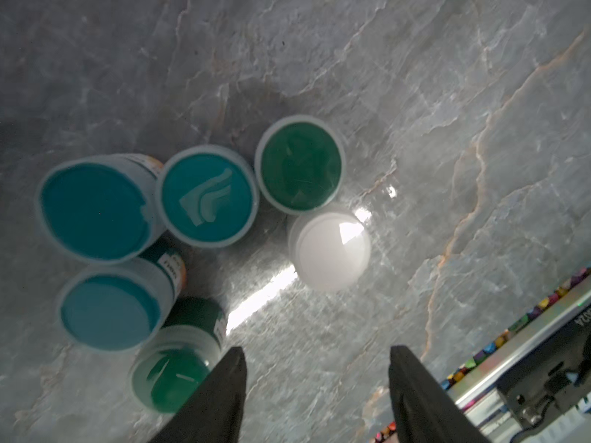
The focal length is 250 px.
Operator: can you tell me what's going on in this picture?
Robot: a gripper is over a grey marbled surface with a group of round containers that have teal, green and white tops.
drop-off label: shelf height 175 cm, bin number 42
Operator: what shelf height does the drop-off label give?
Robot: 175 cm
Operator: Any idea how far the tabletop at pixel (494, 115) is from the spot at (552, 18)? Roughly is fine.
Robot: roughly 50 millimetres
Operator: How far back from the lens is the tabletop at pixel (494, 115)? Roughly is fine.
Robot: 125 millimetres from the camera.
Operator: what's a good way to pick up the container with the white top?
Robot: grip it gently by its sides
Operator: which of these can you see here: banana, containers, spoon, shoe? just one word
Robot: containers
